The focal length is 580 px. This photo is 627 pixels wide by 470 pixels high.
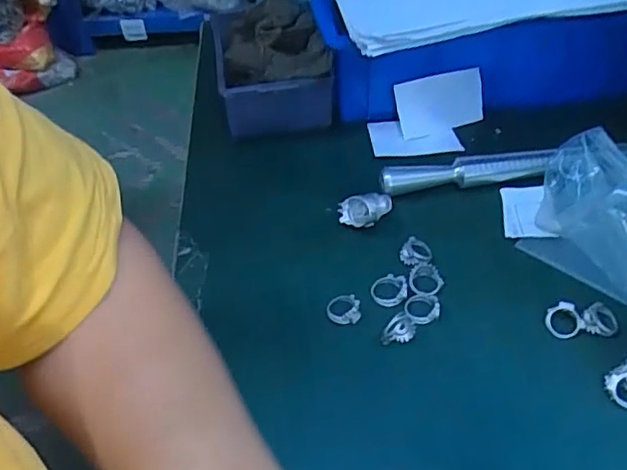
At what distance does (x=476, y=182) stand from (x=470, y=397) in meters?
0.176

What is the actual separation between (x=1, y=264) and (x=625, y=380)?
319mm

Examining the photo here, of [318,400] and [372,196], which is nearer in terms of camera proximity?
[318,400]

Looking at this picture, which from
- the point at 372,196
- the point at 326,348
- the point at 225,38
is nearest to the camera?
the point at 326,348

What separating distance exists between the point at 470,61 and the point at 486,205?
4.83 inches

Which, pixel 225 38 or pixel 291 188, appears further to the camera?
pixel 225 38

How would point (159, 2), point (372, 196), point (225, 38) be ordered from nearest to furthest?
point (372, 196), point (225, 38), point (159, 2)

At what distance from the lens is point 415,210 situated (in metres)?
0.436

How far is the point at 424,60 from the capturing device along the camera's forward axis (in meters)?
0.464

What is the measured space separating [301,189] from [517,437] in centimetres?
23.7

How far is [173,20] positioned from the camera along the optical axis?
2273 millimetres

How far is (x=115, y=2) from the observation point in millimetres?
2279

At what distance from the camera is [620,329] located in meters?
0.357

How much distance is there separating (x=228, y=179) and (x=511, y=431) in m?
0.283

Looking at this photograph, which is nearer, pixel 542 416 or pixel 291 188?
pixel 542 416

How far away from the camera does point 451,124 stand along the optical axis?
49.8 centimetres

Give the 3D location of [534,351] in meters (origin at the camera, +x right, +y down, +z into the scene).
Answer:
(0.135, 0.071, 0.355)

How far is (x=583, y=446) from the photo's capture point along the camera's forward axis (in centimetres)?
31.2

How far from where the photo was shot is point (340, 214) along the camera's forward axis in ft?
1.400

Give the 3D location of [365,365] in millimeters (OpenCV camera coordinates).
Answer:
(32, 80, 354)

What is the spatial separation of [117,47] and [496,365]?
89.91 inches

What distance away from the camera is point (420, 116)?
0.491 meters

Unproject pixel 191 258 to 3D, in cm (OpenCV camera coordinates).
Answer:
(-8.7, 1.7, 41.4)
